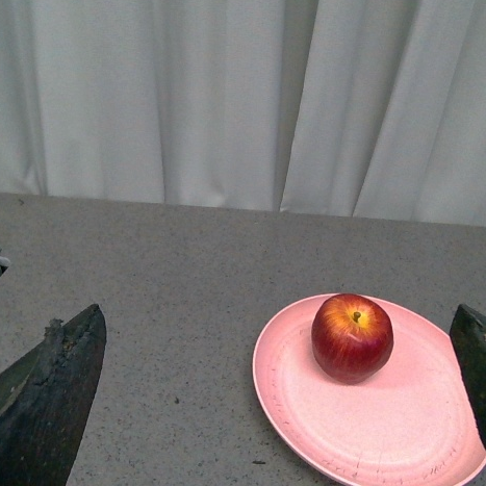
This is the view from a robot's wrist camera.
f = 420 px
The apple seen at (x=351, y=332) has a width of 8 cm.
